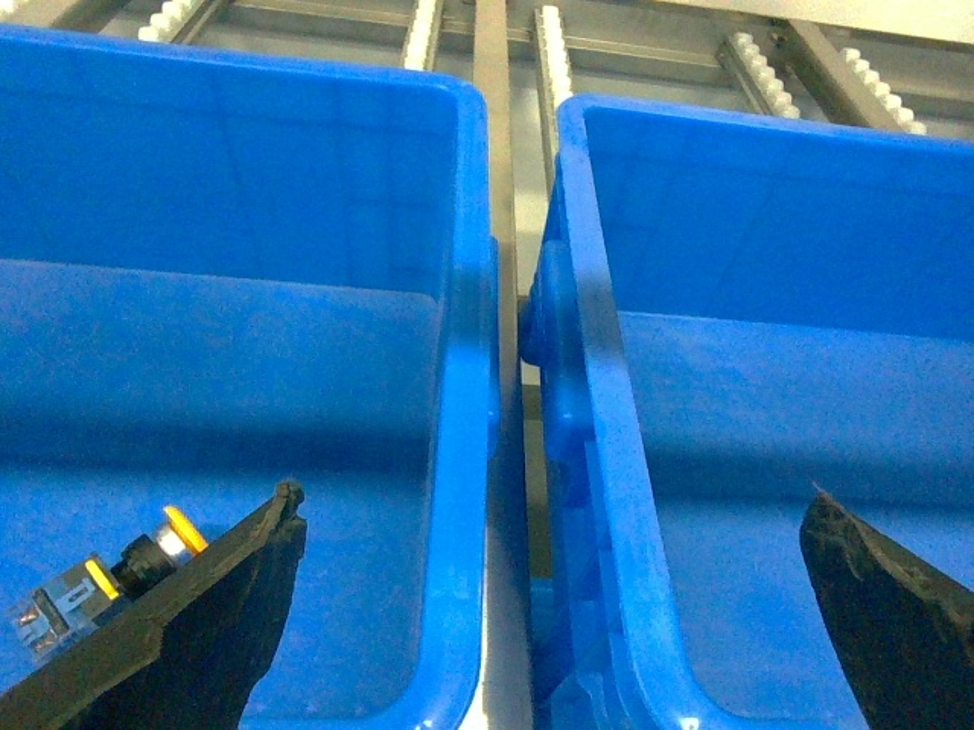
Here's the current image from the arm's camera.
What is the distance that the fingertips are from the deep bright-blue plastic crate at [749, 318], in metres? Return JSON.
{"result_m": 0.423}
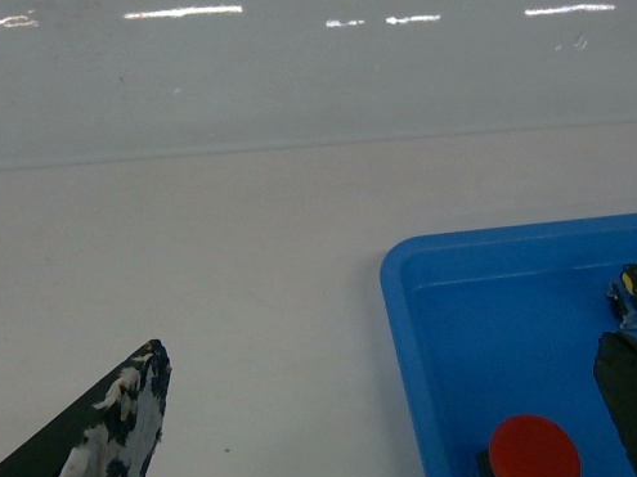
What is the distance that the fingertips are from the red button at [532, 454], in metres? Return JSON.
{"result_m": 0.160}
